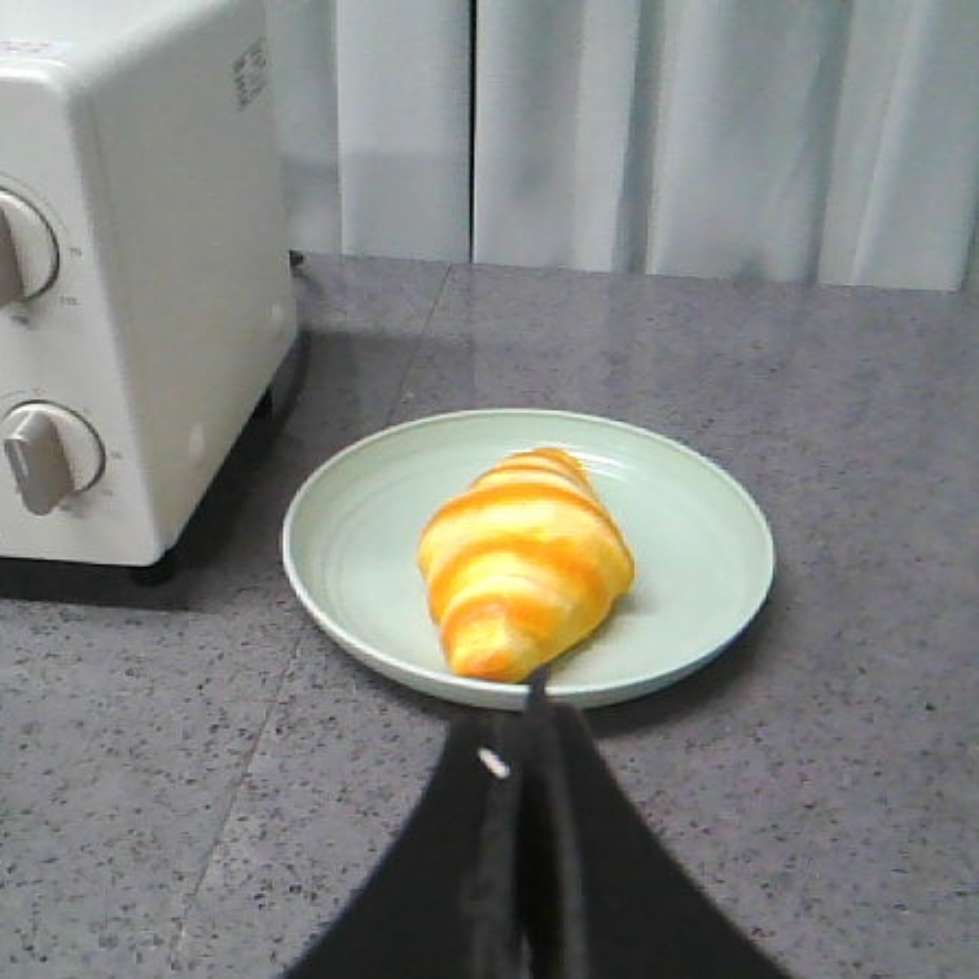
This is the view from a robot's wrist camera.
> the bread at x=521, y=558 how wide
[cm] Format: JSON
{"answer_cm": 8}
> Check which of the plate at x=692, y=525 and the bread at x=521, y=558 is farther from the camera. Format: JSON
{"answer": "plate"}
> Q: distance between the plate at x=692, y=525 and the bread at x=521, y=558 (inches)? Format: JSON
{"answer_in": 4}
